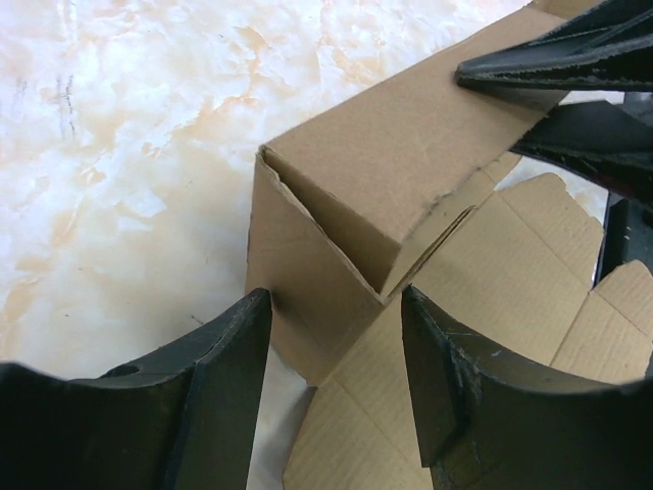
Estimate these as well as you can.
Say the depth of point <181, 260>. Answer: From where the picture was taken, point <181, 260> is about 17.8 centimetres away.
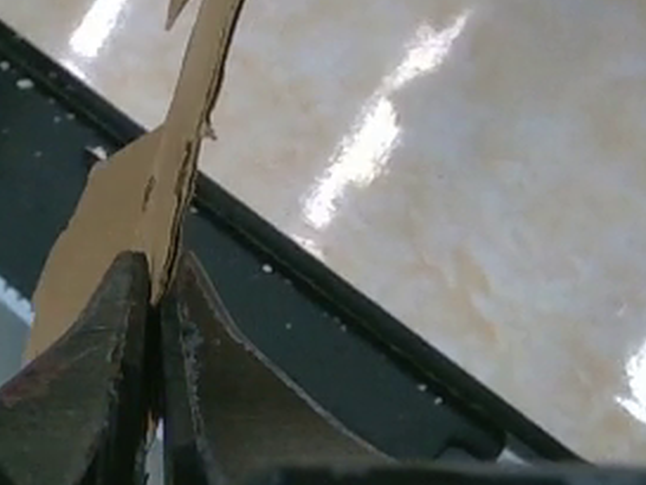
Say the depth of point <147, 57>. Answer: From where the picture was taken, point <147, 57> is about 51.6 centimetres away.
